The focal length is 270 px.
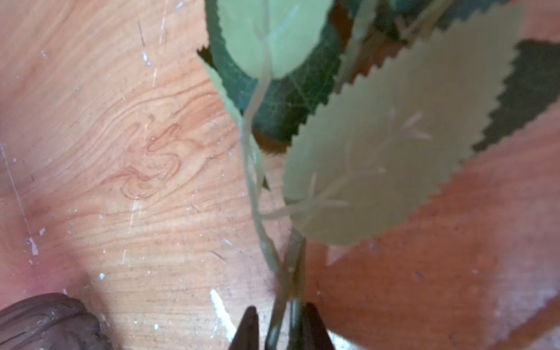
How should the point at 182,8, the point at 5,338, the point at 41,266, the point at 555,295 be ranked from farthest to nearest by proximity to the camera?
1. the point at 41,266
2. the point at 5,338
3. the point at 182,8
4. the point at 555,295

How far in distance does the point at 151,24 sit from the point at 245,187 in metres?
0.079

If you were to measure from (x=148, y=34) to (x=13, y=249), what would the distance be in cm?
21.5

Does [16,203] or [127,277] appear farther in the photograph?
[16,203]

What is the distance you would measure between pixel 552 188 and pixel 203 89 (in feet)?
0.362

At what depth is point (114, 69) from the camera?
0.132 m

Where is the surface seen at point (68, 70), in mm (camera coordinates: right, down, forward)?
(-117, -55, 150)

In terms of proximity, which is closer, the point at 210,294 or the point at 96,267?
the point at 210,294

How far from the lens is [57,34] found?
15.0 cm

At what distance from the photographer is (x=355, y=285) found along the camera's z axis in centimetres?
9.2

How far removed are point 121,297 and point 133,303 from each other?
0.034ft

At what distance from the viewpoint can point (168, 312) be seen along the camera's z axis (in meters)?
0.139

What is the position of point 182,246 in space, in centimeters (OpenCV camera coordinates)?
(-4.5, 3.1, 12.7)

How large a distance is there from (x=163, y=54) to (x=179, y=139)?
35 millimetres

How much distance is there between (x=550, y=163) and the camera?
6.4 centimetres

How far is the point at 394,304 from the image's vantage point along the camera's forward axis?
0.087m

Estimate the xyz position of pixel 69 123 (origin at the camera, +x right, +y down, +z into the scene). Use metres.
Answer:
(-0.121, -0.028, 0.157)

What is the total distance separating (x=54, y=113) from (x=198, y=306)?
13.8cm

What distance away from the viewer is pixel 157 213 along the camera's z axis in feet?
0.435

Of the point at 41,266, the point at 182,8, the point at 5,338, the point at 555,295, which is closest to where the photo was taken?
the point at 555,295

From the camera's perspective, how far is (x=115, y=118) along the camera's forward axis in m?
0.137

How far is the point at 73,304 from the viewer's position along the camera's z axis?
170mm

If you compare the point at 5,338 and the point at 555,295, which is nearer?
the point at 555,295
